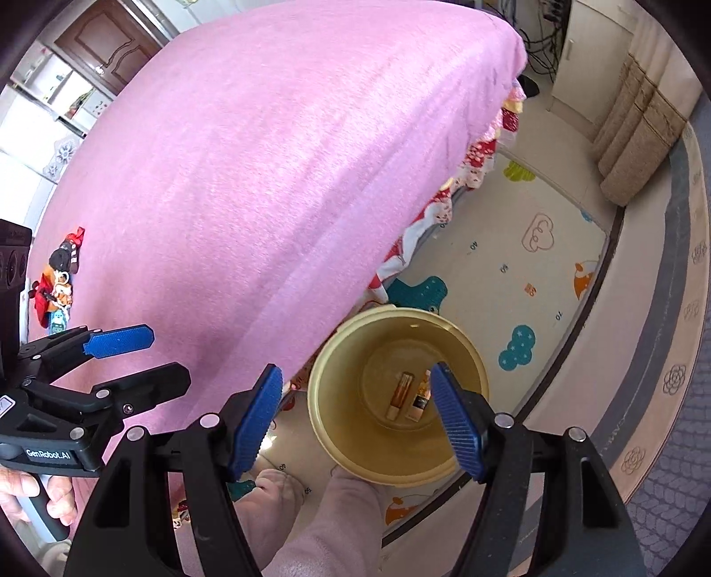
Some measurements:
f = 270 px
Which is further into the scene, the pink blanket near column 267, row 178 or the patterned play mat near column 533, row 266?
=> patterned play mat
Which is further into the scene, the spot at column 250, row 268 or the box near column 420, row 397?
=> box near column 420, row 397
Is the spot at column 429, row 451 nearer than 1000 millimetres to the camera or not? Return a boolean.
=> true
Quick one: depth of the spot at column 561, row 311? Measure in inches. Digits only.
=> 22
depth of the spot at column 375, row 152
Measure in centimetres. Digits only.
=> 24
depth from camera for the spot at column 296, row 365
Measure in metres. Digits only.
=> 0.39
